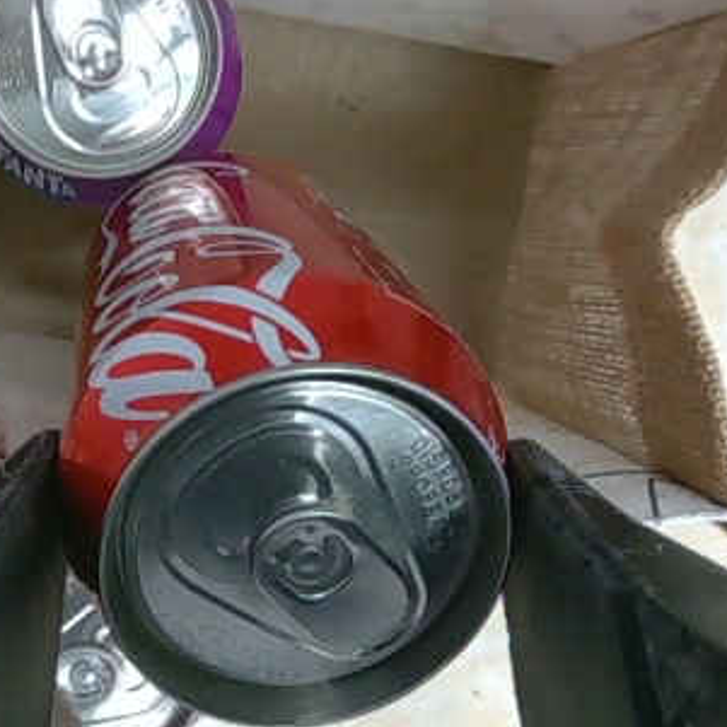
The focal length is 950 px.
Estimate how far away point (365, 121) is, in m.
0.323
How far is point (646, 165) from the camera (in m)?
0.207
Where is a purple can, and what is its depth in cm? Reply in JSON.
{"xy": [100, 64], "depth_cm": 19.9}
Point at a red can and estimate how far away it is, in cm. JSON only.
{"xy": [283, 445], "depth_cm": 11.4}
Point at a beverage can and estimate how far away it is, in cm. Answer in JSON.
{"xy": [134, 718], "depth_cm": 21.9}
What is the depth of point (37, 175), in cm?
20.6
